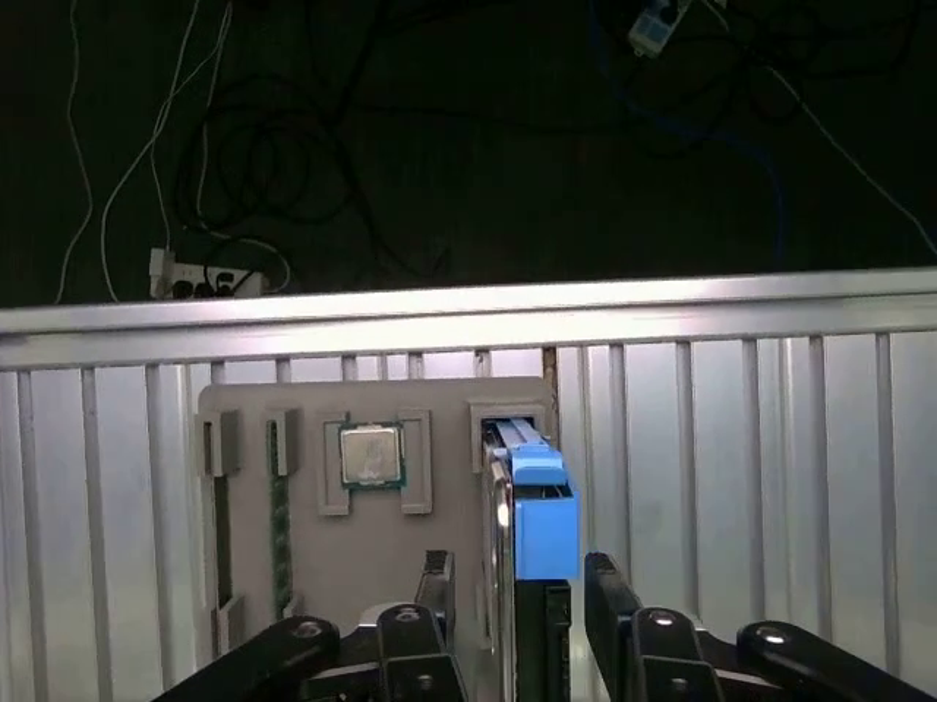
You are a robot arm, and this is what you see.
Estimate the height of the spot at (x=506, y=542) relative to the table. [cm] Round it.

15 cm.

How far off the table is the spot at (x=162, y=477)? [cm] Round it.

0 cm.

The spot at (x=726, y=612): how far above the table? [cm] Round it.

0 cm.

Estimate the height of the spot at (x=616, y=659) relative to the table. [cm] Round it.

23 cm.

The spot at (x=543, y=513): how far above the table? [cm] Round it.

16 cm.

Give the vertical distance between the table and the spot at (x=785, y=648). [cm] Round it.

24 cm.

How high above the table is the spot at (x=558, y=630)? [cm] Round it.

16 cm.

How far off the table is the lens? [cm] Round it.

35 cm.

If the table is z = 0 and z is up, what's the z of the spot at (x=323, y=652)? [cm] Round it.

25 cm.

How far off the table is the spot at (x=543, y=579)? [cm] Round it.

16 cm.

